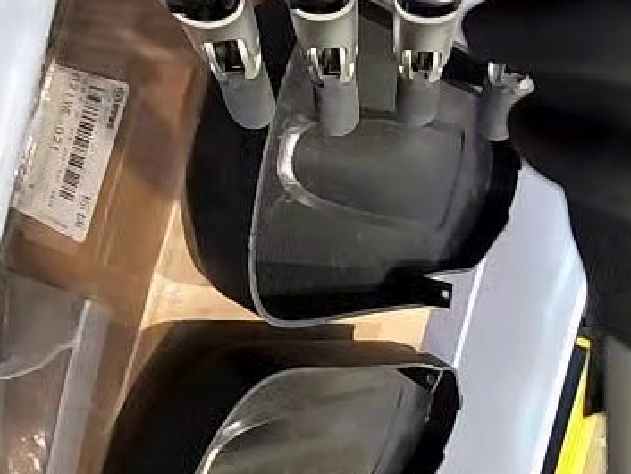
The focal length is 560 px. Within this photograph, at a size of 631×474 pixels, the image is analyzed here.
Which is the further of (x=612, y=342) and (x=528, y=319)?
(x=528, y=319)

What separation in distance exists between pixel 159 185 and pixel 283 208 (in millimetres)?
58

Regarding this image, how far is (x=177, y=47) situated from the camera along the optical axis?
0.784ft

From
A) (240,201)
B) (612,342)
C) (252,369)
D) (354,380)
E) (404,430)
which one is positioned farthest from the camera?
(404,430)

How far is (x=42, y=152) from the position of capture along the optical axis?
0.28 m

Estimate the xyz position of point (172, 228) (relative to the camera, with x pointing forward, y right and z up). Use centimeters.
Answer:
(23.2, -5.7, 0.4)

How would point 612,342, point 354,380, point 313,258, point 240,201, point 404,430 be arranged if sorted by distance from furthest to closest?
point 404,430 → point 354,380 → point 313,258 → point 240,201 → point 612,342

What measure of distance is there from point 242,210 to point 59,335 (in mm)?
108

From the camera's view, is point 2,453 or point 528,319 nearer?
point 2,453

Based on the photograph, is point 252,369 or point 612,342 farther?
point 252,369

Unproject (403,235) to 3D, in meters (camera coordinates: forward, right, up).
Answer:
(0.346, 0.055, 0.001)

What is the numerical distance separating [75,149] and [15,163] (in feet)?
0.52

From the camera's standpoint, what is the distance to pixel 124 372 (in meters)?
0.23

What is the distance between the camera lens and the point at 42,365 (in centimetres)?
25.2

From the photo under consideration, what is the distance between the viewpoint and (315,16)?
0.14 metres

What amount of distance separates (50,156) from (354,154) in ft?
0.48

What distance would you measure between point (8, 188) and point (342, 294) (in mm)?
194

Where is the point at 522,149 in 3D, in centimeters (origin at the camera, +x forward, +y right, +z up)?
(6.6, 2.5, 1.1)

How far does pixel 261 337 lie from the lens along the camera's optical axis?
27.3cm

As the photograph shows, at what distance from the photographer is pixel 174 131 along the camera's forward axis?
23.5 cm

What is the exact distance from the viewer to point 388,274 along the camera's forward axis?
336mm

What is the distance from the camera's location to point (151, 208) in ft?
0.78

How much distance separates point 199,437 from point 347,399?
13.3 cm
